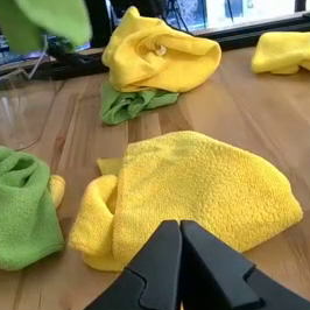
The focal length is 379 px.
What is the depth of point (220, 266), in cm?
7.5
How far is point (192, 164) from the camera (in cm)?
31.9
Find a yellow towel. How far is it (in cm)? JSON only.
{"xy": [198, 190], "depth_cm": 29.9}
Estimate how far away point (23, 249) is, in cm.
31.7
